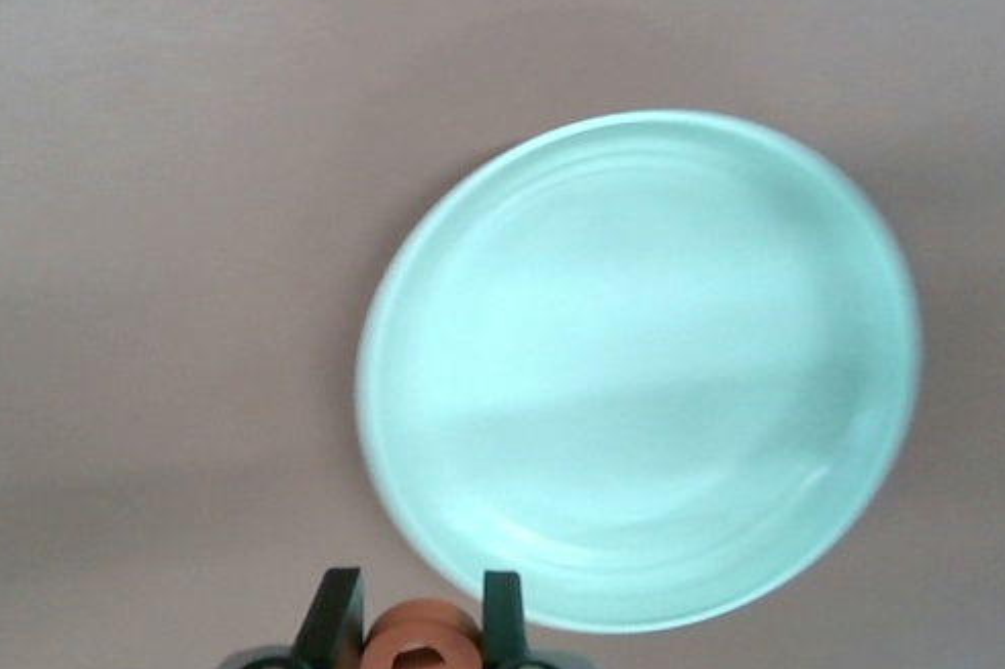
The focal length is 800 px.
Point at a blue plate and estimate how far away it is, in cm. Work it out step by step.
Pixel: (639, 352)
Opposite edges: (359, 371), (915, 371)
Apparent span = 915 - 359 = 556 px
Physical span ≈ 19.8 cm
Distance from the camera = focal length × physical span / apparent span = 800 × 19.8 / 556 = 28.5 cm
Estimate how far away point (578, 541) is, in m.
0.321
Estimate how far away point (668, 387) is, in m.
0.305
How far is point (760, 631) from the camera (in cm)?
34.4
